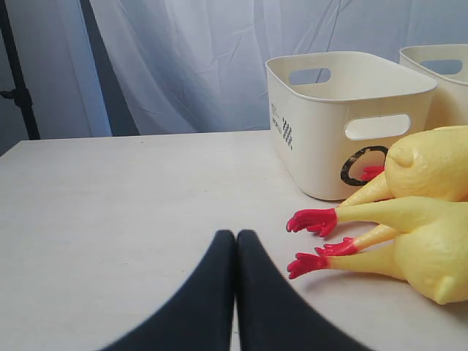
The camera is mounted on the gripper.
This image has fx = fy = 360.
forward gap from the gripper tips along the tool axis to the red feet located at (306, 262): 18.0 cm.
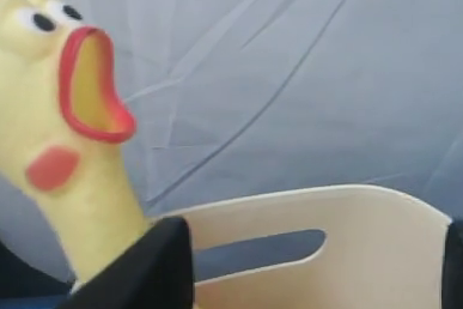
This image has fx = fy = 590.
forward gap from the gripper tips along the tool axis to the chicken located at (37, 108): 6.6 cm.
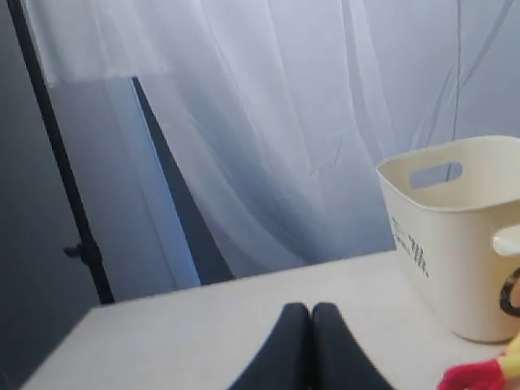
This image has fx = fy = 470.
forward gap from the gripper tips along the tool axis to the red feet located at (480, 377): 15.4 cm.
